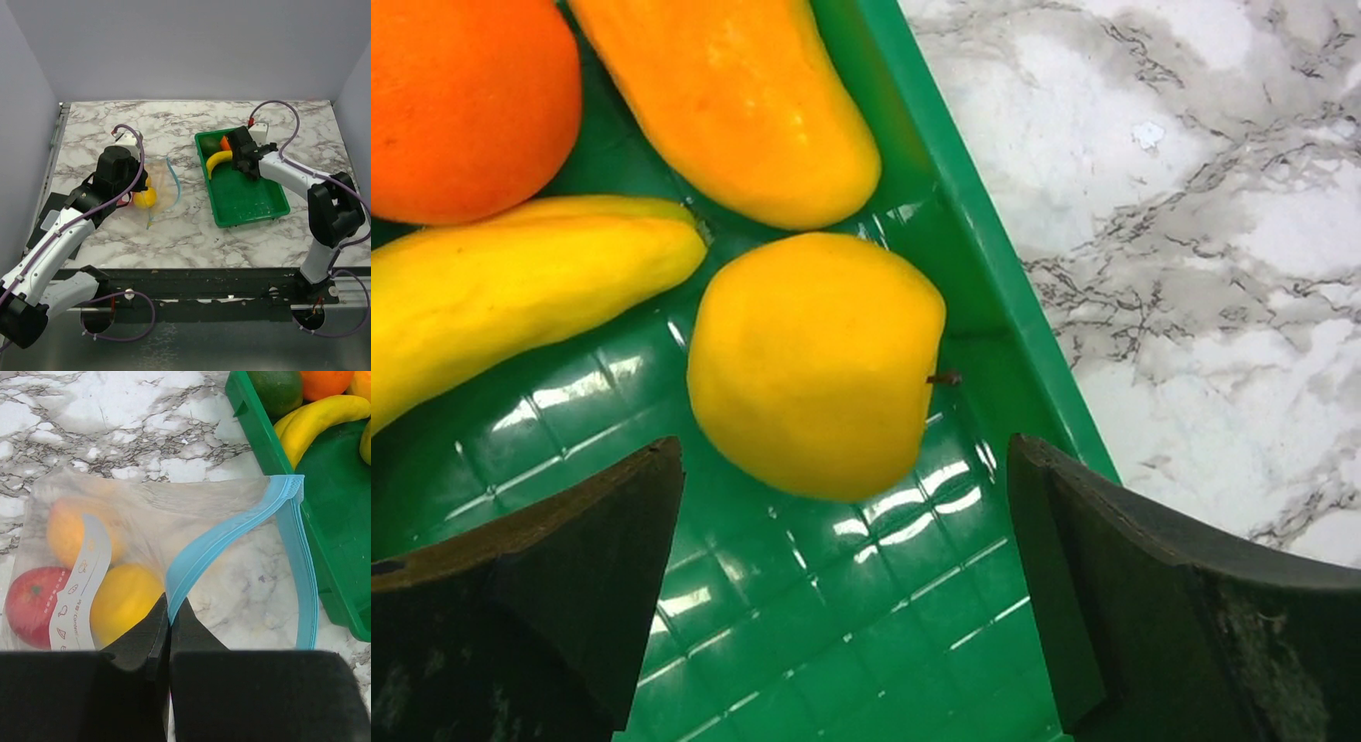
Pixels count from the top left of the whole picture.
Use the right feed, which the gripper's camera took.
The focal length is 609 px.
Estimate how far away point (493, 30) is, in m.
0.14
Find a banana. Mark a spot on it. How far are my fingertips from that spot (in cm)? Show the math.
Where the fingertips would meet: at (846, 454), depth ≈ 14.9 cm
Banana: at (511, 302), depth ≈ 14.1 cm
Forward = object depth − fingertip depth = 14.1 − 14.9 = -0.8 cm
Right of the fingertips ≈ -7.9 cm
Down from the fingertips ≈ -3.7 cm
Straight-line distance = √(forward² + right² + down²) = √((-0.8)² + (-7.9)² + (-3.7)²) = 8.8 cm
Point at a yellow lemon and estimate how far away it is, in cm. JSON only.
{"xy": [815, 363], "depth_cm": 14.8}
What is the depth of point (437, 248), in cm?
13.7
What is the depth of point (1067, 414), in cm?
17.5
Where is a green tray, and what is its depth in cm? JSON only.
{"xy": [983, 292], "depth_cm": 17.7}
